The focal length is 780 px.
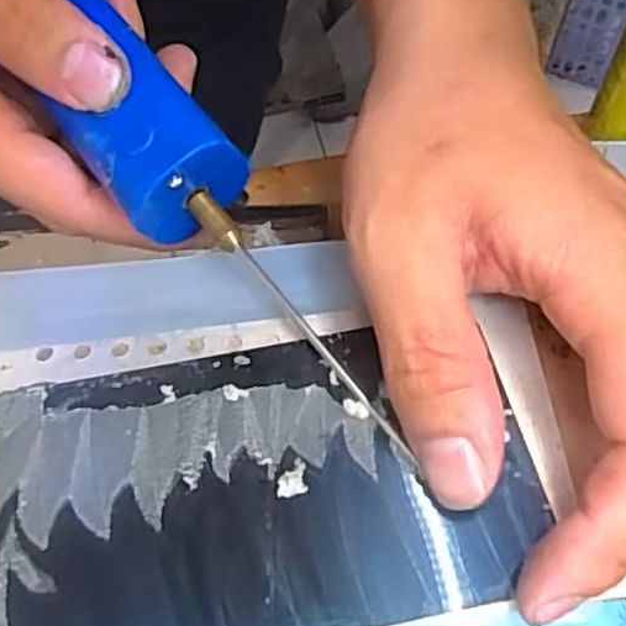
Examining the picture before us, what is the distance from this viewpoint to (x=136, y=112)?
21.0 centimetres

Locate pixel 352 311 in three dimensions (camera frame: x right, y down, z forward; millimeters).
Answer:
(10, 0, 212)

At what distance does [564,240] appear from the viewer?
0.577 ft

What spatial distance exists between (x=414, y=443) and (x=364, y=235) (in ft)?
0.165

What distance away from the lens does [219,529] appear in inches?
7.07

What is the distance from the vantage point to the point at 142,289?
219 mm

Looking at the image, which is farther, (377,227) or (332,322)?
(332,322)

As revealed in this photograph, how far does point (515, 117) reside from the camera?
19.3 centimetres

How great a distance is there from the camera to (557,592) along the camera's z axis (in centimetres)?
16.2

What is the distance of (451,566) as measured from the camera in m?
0.178

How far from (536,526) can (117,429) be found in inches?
3.99

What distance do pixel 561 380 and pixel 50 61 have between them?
0.508 ft

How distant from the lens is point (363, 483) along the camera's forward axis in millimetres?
186

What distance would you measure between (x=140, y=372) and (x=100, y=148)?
0.207 ft

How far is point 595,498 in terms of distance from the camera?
0.161 meters

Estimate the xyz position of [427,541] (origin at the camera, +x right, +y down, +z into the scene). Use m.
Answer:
(0.026, 0.052, 0.180)

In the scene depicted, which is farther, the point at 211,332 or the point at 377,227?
the point at 211,332

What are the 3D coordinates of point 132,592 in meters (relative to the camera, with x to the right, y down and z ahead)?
(-0.040, 0.062, 0.171)

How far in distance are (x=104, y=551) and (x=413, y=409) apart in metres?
0.077
